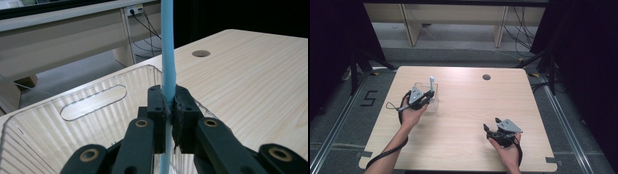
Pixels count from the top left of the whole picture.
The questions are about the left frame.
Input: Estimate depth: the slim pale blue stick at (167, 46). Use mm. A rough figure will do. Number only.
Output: 86
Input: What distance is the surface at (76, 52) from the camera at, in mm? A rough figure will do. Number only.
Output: 1454
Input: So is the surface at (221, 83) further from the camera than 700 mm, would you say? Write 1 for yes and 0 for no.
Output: 0
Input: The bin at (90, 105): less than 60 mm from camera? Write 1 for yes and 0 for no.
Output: 0
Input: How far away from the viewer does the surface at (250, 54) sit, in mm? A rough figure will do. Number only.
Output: 392
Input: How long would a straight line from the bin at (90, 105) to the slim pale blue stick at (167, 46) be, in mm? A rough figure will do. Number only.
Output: 81
